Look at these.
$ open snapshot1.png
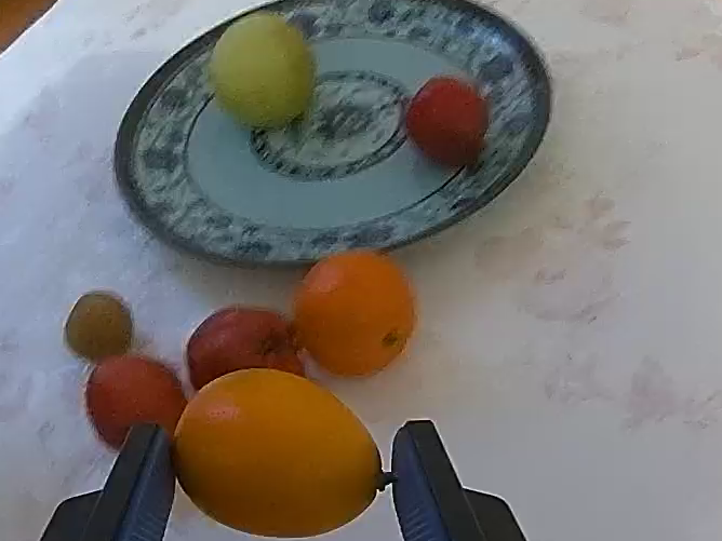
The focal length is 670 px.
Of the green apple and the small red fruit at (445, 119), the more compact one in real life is the small red fruit.
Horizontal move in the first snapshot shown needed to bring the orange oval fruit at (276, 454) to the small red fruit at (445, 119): right.
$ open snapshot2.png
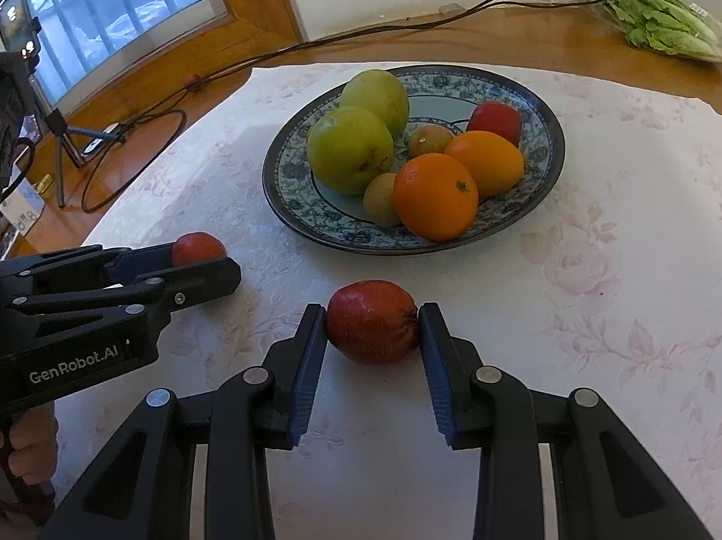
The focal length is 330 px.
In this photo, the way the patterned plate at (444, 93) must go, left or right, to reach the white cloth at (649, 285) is right.
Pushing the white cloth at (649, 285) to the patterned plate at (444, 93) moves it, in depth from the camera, farther
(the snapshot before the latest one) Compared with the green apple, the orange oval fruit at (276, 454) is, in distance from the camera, closer.
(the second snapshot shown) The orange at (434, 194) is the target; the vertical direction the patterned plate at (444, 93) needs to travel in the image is down.
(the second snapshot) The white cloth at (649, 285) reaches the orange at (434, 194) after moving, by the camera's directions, 10.0 centimeters to the left, 3.8 centimeters up and 1.5 centimeters forward.
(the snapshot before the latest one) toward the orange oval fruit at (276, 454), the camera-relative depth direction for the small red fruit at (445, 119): closer
